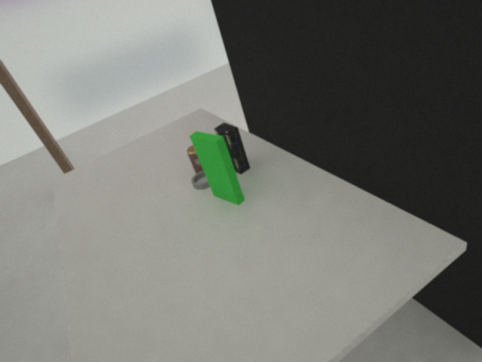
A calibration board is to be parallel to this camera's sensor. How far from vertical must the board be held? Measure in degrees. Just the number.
33
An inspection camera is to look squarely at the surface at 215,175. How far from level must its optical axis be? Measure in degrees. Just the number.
0
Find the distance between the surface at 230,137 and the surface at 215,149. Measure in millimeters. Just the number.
186
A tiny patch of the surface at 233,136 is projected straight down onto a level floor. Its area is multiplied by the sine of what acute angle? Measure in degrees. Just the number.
0
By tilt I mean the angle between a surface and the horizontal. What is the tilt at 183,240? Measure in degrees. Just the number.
0
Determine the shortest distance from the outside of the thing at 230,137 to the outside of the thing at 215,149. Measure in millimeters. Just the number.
110
